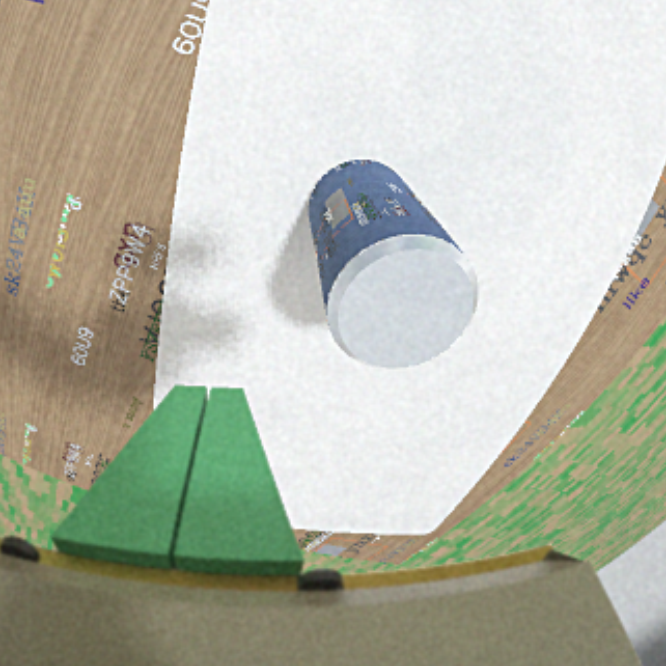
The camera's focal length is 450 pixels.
Report the depth value at the can at (386, 268). I need it in millimetres. Roughly is fine. Digits only. Answer: 170
Quick one: depth of the spot at (150, 274), in millimetres? Roughly is fine. Digits only. Answer: 295
Can you measure the spot at (65, 200) to the can at (386, 268), in millimetres? Roughly is fine. Digits only. Answer: 223
More than 370 millimetres between the camera and the spot at (90, 191)? Answer: No
distance from camera to the spot at (34, 239), in millimetres? Roughly is fine. Digits only. Answer: 266
Which lies at a shorter distance from the camera: the spot at (503, 492) or the spot at (65, 200)? Answer: spot at (65, 200)
